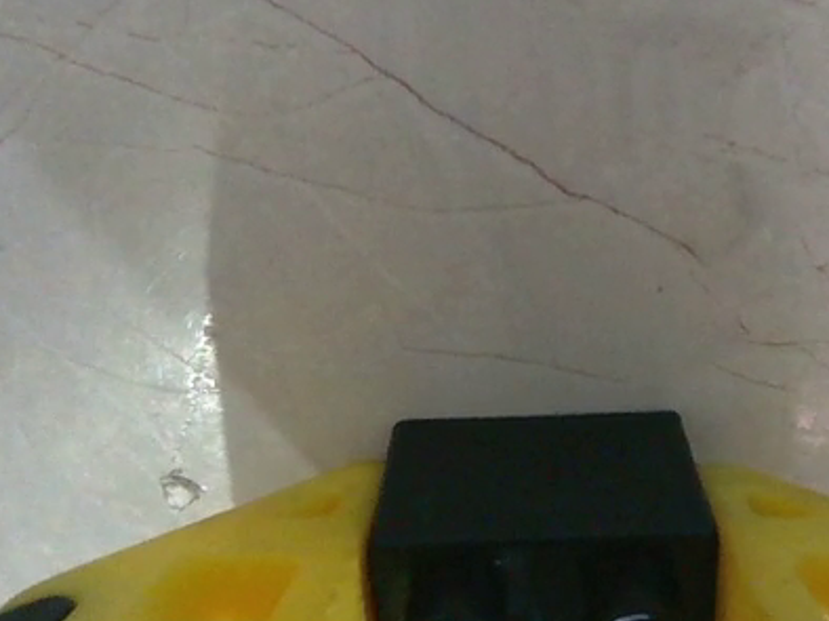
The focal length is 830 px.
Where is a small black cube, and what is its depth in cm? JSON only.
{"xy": [543, 550], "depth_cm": 7.2}
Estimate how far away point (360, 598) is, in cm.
7.2
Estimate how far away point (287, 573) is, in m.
0.07
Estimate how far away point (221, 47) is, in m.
0.08
